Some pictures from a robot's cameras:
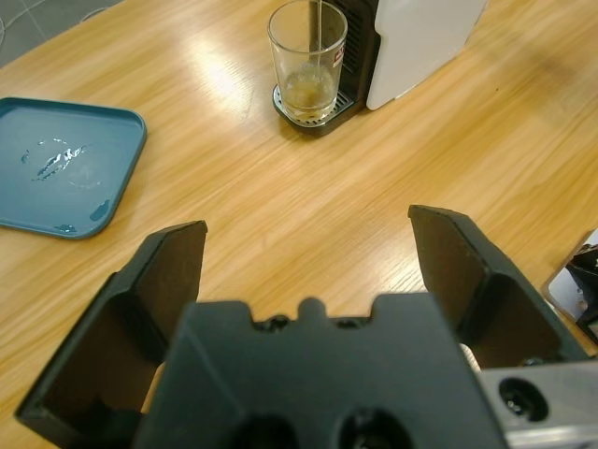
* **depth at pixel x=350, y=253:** 29.5 centimetres
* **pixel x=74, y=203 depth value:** 31.1 centimetres
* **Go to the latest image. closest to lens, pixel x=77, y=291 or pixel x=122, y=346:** pixel x=122, y=346
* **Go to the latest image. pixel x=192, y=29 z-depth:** 40.3 centimetres
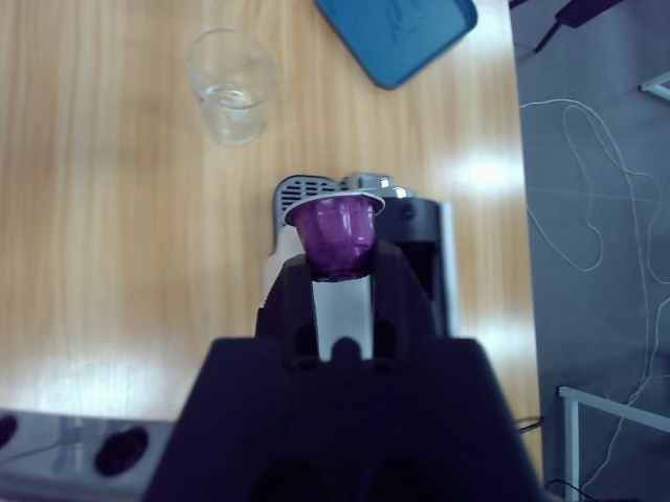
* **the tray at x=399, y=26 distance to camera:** 42.7 centimetres
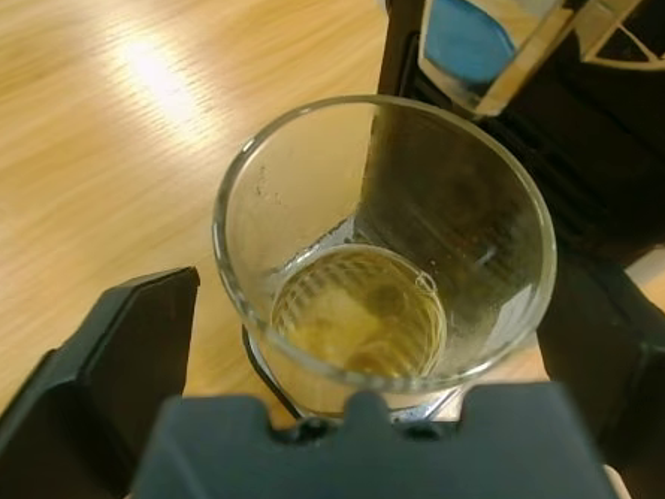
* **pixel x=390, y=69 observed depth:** 12.9 centimetres
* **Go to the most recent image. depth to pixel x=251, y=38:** 28.2 centimetres
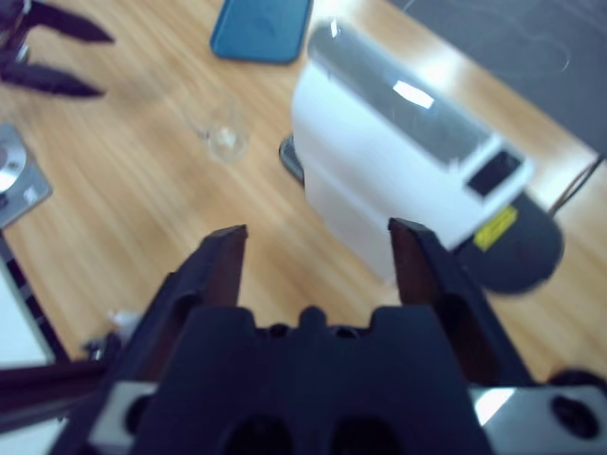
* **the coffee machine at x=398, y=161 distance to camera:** 21.5 centimetres
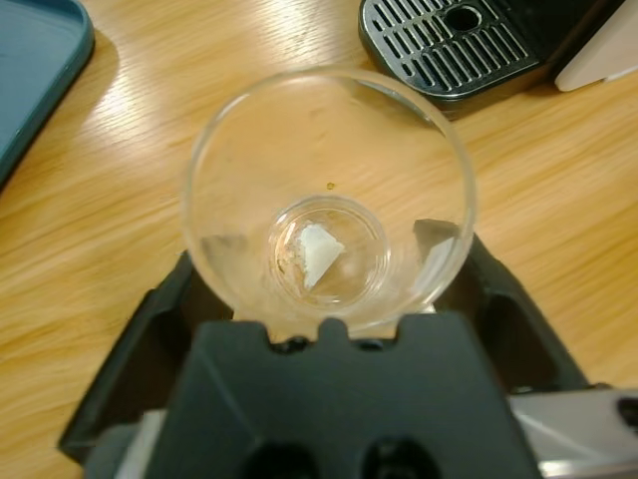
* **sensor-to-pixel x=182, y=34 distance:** 18.0 centimetres
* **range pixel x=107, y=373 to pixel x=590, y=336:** 19.9 centimetres
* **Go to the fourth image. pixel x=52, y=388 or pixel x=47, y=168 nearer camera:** pixel x=52, y=388
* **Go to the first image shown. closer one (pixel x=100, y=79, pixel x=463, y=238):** pixel x=463, y=238
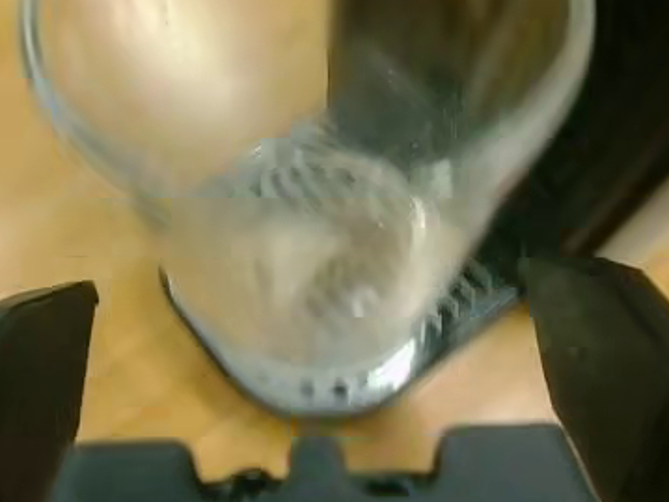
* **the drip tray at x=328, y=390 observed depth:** 13.2 centimetres
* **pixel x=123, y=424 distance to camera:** 15.0 centimetres
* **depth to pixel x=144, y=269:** 17.5 centimetres
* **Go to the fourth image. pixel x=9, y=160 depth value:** 43.8 centimetres
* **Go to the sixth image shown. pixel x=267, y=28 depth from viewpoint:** 23.0 centimetres
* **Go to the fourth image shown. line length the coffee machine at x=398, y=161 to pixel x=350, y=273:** 20.9 centimetres
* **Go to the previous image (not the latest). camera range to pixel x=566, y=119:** 17.2 centimetres
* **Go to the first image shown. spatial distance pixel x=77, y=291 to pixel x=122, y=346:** 27.8 centimetres
